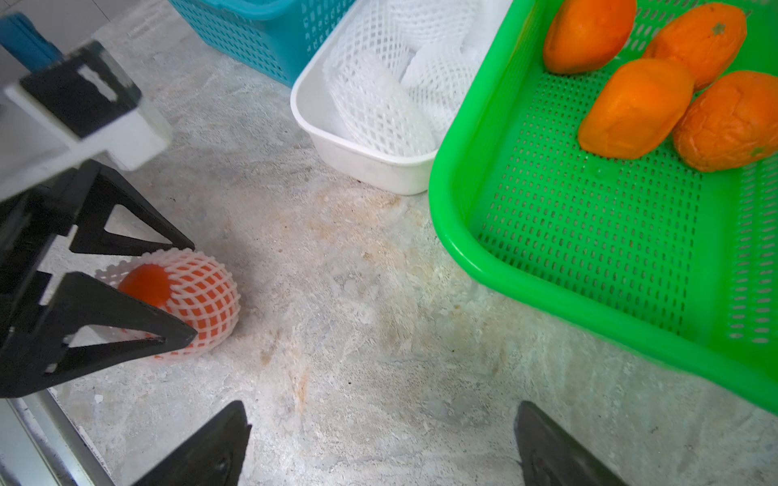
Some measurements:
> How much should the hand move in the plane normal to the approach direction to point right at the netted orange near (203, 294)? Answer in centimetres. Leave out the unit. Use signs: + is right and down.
(-13.6, 3.0)
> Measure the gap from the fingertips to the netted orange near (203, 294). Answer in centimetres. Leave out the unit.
17.9
